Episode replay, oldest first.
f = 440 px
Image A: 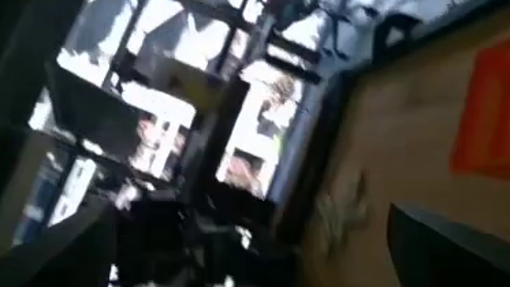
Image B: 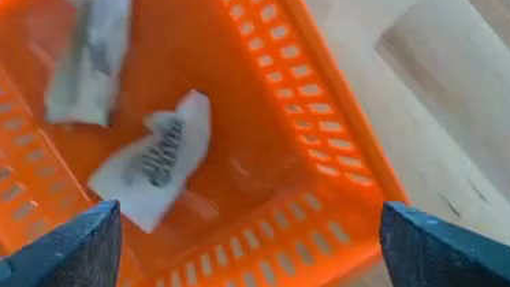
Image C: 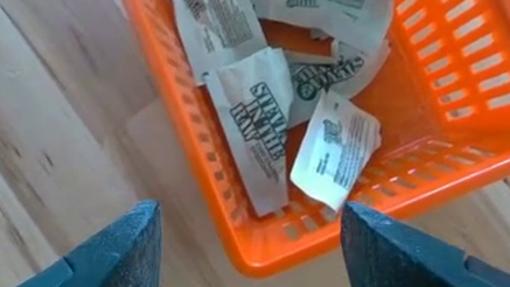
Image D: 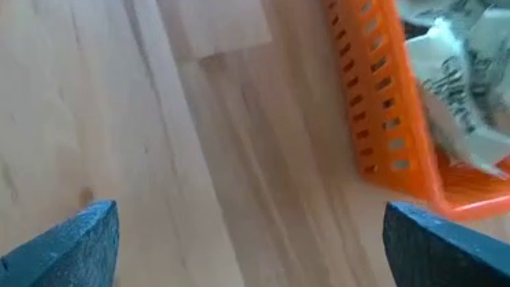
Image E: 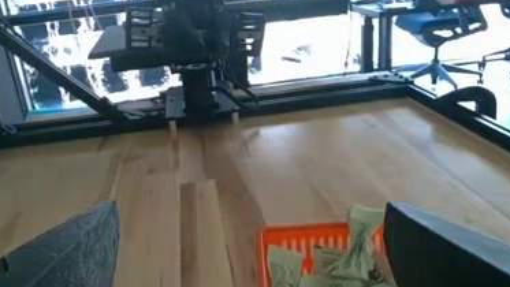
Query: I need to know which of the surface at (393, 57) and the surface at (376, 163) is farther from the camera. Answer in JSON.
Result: {"answer": "surface at (393, 57)"}
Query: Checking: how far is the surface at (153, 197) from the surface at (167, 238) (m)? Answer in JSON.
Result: {"answer_m": 0.10}
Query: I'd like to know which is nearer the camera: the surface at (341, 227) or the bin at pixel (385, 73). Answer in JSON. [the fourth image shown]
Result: {"answer": "bin at pixel (385, 73)"}
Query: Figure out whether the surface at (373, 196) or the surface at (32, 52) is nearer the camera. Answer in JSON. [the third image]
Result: {"answer": "surface at (373, 196)"}
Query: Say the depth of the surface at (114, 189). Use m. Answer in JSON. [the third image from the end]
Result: {"answer_m": 0.19}
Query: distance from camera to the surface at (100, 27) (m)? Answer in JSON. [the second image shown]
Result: {"answer_m": 0.17}
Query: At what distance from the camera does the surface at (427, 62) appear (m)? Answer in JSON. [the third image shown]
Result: {"answer_m": 0.19}
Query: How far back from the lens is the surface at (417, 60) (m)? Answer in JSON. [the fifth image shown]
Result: {"answer_m": 3.04}
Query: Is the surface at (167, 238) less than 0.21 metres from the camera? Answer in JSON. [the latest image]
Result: {"answer": false}
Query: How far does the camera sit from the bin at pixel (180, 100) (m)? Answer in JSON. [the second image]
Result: {"answer_m": 0.18}
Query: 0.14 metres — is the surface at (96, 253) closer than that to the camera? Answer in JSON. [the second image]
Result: {"answer": true}
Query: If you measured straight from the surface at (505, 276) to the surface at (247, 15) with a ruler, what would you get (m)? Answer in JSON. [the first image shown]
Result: {"answer_m": 3.04}
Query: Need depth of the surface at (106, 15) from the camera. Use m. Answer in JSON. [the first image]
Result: {"answer_m": 3.05}
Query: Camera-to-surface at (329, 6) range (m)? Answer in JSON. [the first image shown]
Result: {"answer_m": 2.89}
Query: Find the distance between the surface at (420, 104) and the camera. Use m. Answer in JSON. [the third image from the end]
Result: {"answer_m": 0.20}
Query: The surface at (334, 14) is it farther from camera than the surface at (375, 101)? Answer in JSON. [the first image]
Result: {"answer": true}
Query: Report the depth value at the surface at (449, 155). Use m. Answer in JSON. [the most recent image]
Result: {"answer_m": 0.59}
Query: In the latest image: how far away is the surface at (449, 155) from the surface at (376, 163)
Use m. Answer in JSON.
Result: {"answer_m": 0.09}
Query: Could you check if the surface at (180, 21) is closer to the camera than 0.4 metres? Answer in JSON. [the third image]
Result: {"answer": true}
